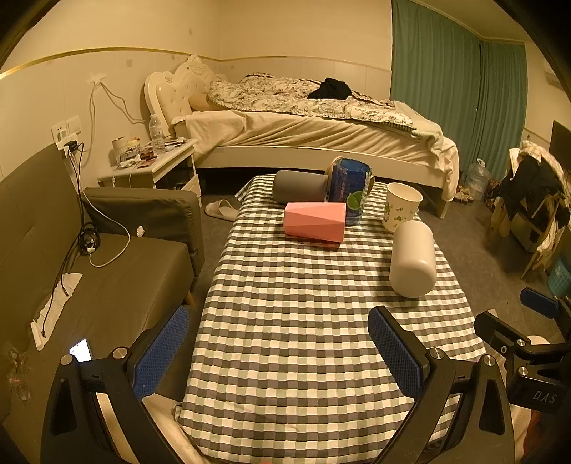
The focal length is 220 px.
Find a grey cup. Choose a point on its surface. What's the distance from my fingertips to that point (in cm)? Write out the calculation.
Where the fingertips would meet: pixel (276, 301), depth ≈ 13.1 cm
Grey cup: pixel (300, 186), depth ≈ 39.8 cm
Ahead = object depth − fingertip depth = 39.8 − 13.1 = 26.7 cm
Right of the fingertips ≈ 4.4 cm
Down from the fingertips ≈ -14.2 cm
Total distance = √(ahead² + right² + down²) = √(26.7² + 4.4² + (-14.2)²) = 30.6 cm
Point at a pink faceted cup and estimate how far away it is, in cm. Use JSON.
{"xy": [315, 222], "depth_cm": 33.2}
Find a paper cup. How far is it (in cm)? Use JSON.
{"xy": [402, 207], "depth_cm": 33.6}
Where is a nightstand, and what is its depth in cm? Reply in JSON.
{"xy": [157, 164], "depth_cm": 82.0}
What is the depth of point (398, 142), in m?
1.107
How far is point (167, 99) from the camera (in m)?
1.080
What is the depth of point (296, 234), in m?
0.358
